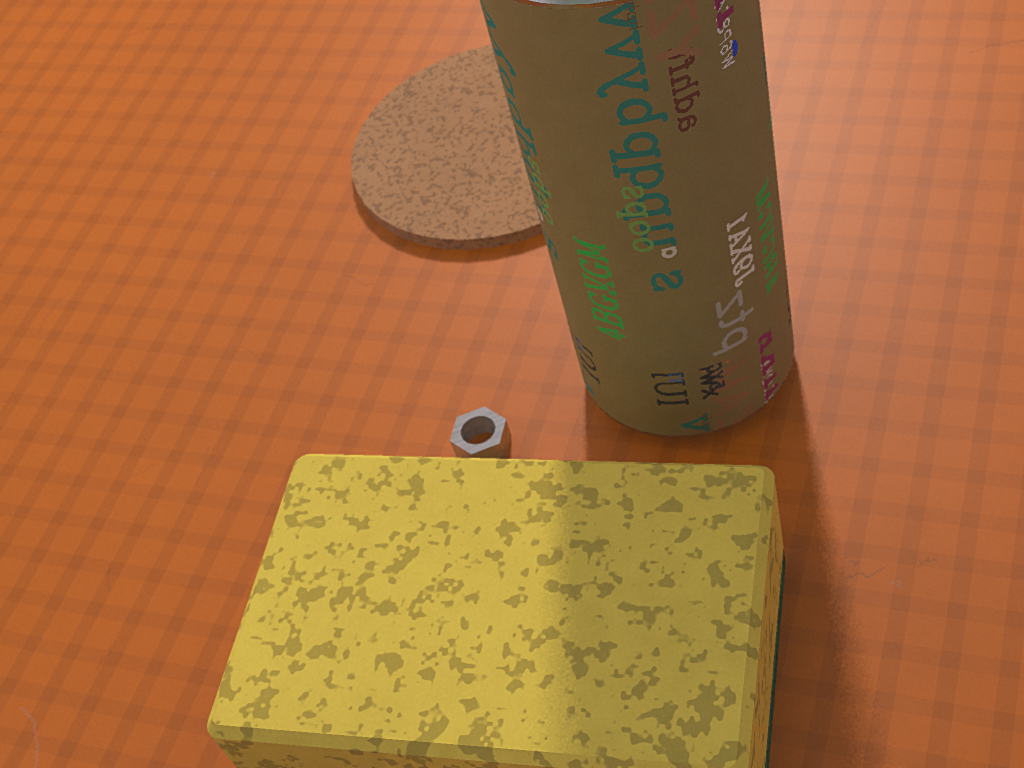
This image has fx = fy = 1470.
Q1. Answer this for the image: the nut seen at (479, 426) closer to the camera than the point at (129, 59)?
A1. yep

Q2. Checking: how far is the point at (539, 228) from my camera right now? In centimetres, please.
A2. 40.9

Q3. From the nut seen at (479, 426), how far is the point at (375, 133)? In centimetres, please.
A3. 12.4

